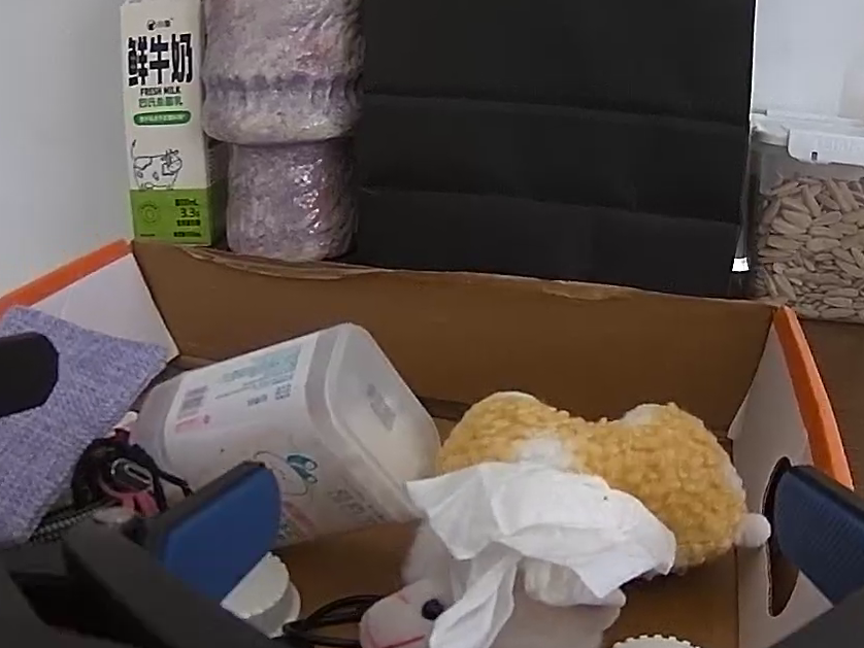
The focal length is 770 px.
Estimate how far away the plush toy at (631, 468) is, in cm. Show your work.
Physical size ~ 9.6 cm
Opposite edges: (473, 404), (744, 515)
Size in pixels = sqrt((744 - 473)**2 + (515 - 404)**2) = 293 px
Depth = focal length * physical size / size in pixels = 770 * 9.6 / 293 = 25.2 cm
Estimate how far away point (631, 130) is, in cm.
46.7
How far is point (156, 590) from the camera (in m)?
0.07
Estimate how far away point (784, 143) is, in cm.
44.8
